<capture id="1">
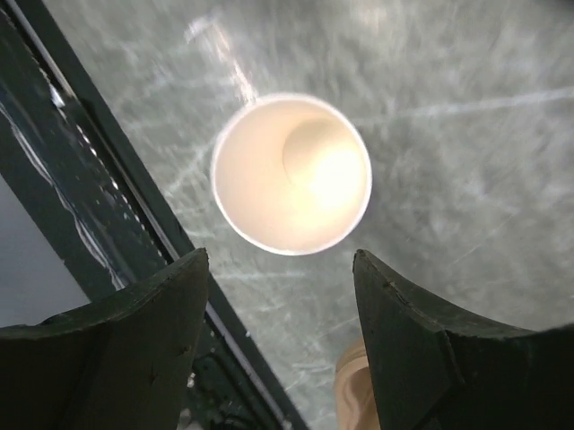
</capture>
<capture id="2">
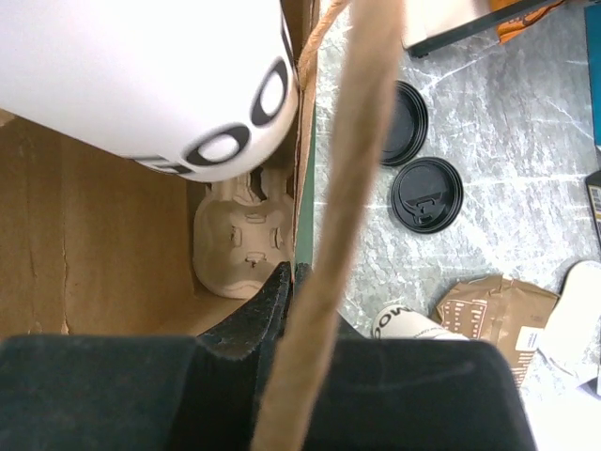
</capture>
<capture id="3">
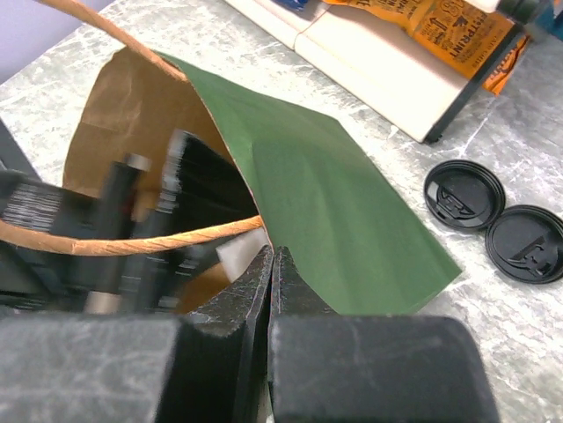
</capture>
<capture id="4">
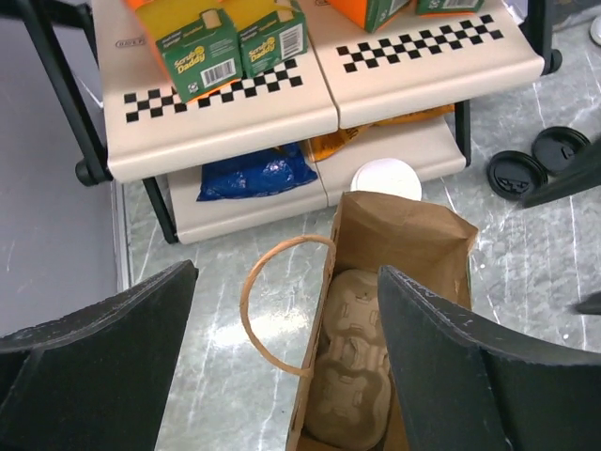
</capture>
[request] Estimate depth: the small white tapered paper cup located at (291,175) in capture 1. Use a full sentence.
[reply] Looking through the camera, the small white tapered paper cup located at (291,175) in capture 1 is about 299 millimetres away.
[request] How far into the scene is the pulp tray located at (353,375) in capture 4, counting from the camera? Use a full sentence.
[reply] The pulp tray located at (353,375) in capture 4 is at a depth of 464 millimetres.
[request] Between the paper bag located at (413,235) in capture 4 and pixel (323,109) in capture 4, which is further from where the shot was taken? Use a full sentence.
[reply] Checking pixel (323,109) in capture 4 against the paper bag located at (413,235) in capture 4, the farther from the camera turns out to be pixel (323,109) in capture 4.
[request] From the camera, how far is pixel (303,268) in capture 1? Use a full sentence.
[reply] The camera is separated from pixel (303,268) in capture 1 by 324 millimetres.
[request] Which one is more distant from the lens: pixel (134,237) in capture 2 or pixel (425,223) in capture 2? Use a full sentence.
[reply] Of pixel (134,237) in capture 2 and pixel (425,223) in capture 2, the one sitting further away is pixel (425,223) in capture 2.
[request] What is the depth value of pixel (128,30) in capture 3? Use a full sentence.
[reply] The camera sees pixel (128,30) in capture 3 at a depth of 565 millimetres.
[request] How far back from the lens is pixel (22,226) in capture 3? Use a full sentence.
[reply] Pixel (22,226) in capture 3 appears at a camera distance of 143 millimetres.
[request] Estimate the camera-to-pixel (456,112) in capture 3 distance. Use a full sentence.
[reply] The range from the camera to pixel (456,112) in capture 3 is 410 millimetres.
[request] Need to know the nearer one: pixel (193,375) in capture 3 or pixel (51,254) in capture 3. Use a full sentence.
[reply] Between pixel (193,375) in capture 3 and pixel (51,254) in capture 3, the lens is nearest to pixel (193,375) in capture 3.
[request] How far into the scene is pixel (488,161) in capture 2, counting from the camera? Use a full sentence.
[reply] Pixel (488,161) in capture 2 is at a depth of 466 millimetres.
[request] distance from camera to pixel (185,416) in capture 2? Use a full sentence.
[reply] The estimated depth of pixel (185,416) in capture 2 from the camera is 33 millimetres.
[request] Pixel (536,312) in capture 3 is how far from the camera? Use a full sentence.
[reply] Pixel (536,312) in capture 3 lies at roughly 380 millimetres from the camera.
